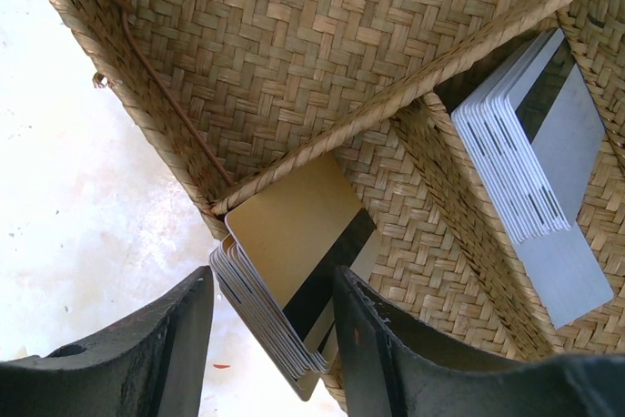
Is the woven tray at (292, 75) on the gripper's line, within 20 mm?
no
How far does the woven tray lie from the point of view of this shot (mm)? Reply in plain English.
Approximately 178 mm.
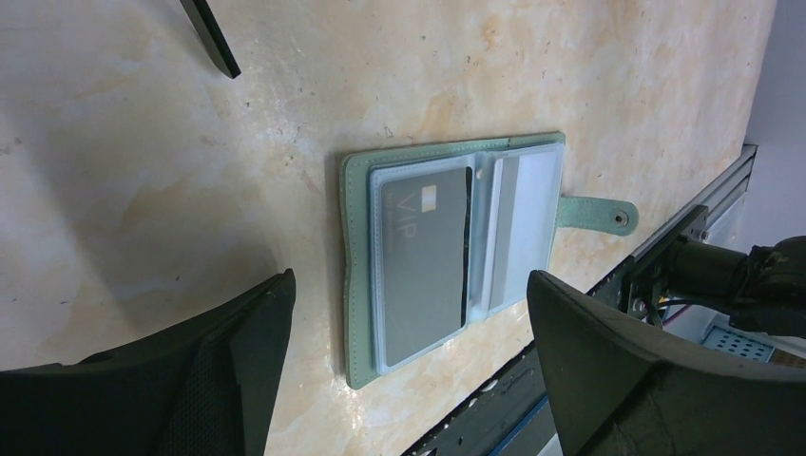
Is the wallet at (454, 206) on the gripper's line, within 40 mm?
yes
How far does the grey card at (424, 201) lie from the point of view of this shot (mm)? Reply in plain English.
Approximately 176 mm.
